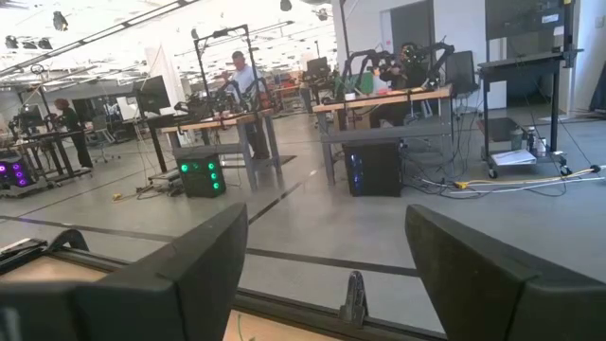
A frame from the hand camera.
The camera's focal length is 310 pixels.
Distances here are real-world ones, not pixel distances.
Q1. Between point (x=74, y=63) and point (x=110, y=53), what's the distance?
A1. 48 centimetres.

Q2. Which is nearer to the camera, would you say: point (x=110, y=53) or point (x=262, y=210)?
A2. Point (x=262, y=210).

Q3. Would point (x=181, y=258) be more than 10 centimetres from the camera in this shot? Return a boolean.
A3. False

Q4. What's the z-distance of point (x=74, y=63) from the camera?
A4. 389 centimetres.

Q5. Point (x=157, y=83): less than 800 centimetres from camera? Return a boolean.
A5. True

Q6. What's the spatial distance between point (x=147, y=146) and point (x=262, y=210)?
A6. 242 centimetres.

